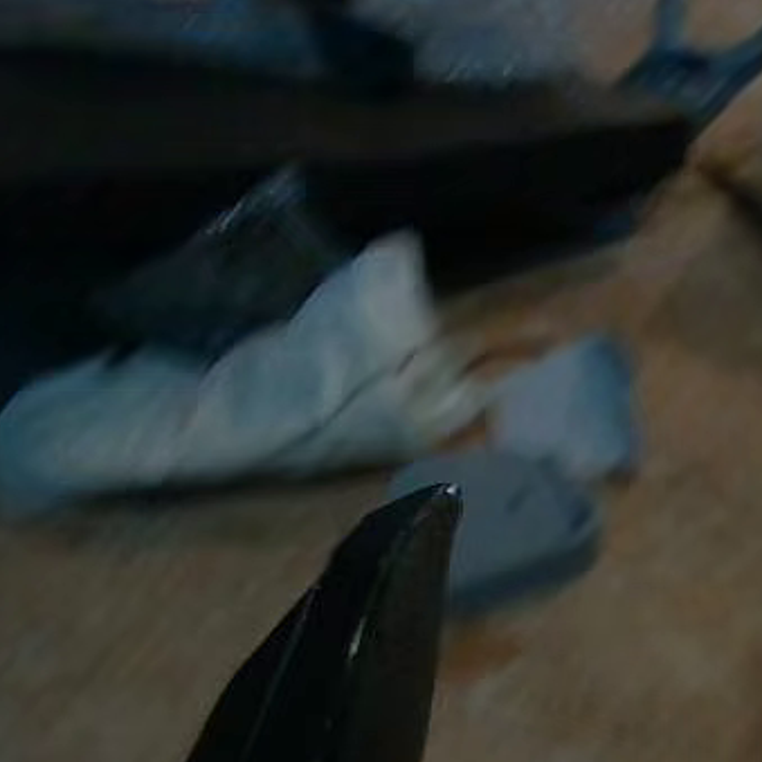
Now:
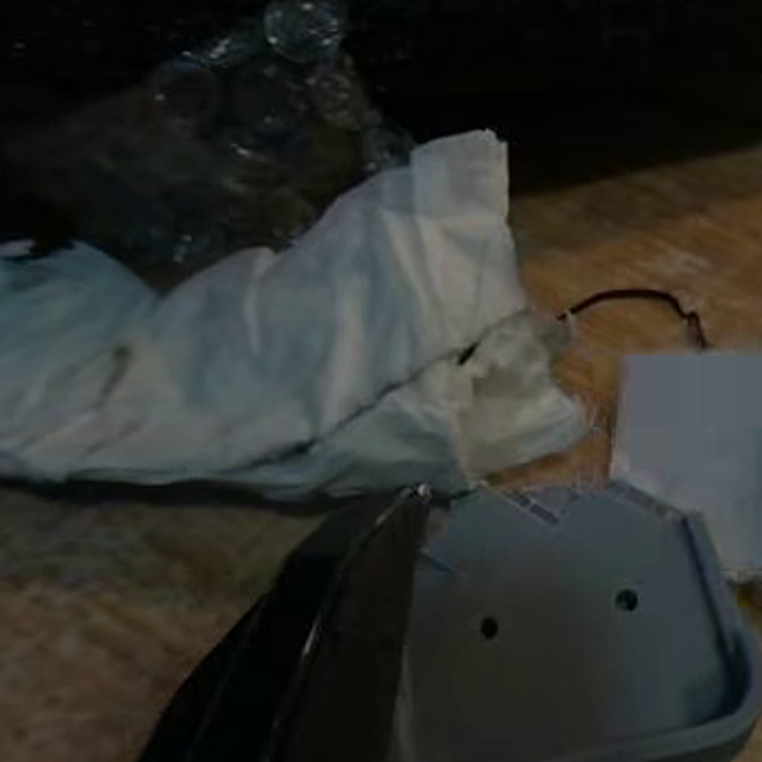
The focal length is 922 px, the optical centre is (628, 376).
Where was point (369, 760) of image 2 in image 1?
on the gripper
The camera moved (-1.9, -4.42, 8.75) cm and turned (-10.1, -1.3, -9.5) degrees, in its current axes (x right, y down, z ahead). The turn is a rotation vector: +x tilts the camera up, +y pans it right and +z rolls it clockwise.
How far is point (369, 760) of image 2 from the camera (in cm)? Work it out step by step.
Same point in image 1: it moves with the camera, so can't triangulate
Depth ≈ 8.1 cm
